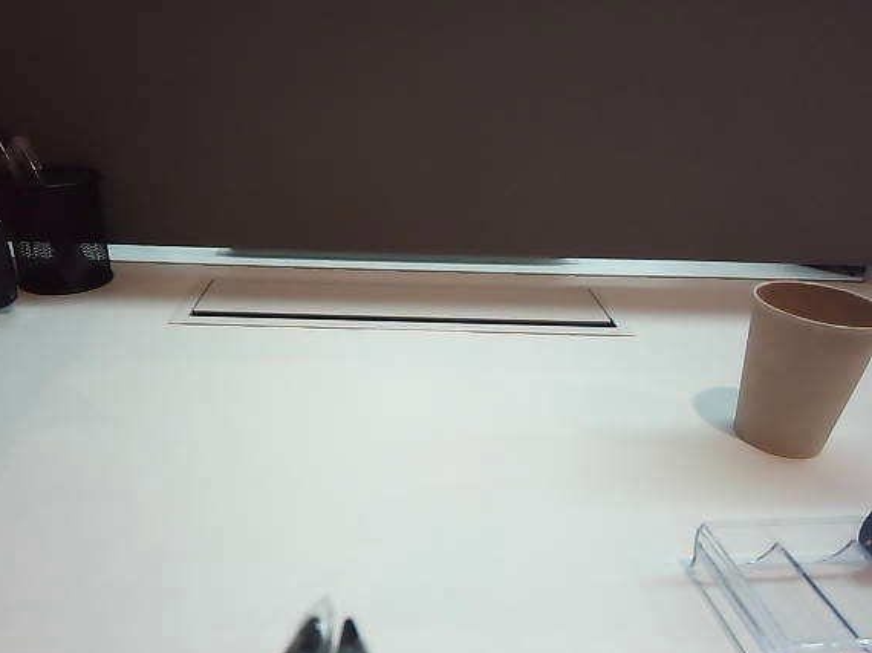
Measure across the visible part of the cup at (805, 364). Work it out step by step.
True size ≈ 10.9 cm
Endpoints: (793, 458), (817, 285)
Size in pixels = √((817 − 793)² + (458 − 285)²) = 175 px
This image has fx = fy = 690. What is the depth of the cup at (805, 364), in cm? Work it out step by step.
Depth = focal length × true size / size in pixels = 690 × 10.9 / 175 = 43.0 cm
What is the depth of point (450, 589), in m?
0.319
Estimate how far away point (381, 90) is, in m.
0.623
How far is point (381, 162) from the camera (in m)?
0.653
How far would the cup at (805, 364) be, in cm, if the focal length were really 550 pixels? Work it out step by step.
Depth = focal length × true size / size in pixels = 550 × 10.9 / 175 = 34.3 cm
